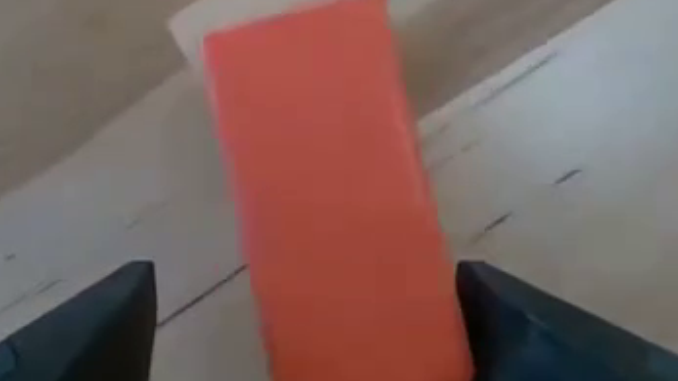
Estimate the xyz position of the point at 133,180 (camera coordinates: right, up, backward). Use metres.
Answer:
(-0.043, 0.002, -0.129)

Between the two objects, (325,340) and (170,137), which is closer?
(325,340)

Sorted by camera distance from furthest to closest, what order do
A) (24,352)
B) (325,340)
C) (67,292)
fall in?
(67,292) > (325,340) > (24,352)

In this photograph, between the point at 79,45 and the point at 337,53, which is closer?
the point at 337,53

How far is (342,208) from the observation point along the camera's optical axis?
10.1 centimetres

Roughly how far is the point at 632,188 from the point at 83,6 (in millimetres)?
118

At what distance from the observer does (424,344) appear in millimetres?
101

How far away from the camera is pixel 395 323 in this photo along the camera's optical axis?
101 mm

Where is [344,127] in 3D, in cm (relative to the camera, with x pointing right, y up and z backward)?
(0.1, 1.0, -10.2)

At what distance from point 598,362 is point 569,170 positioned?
0.063 meters

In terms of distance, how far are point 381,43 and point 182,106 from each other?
48 millimetres

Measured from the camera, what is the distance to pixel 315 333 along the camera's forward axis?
3.96 inches

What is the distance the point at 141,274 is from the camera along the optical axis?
9.5 cm

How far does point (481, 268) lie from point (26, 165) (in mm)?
94

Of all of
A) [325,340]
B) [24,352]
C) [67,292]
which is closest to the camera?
[24,352]

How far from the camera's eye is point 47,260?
128 millimetres

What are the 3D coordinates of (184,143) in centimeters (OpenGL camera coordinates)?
(-3.2, 1.0, -12.9)

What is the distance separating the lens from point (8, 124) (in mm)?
128

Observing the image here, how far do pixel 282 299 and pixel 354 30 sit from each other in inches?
1.75

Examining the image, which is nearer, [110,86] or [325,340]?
[325,340]

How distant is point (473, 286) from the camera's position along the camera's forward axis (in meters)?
0.103

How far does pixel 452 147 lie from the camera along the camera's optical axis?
5.14 inches

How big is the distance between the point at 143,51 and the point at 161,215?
0.035 meters
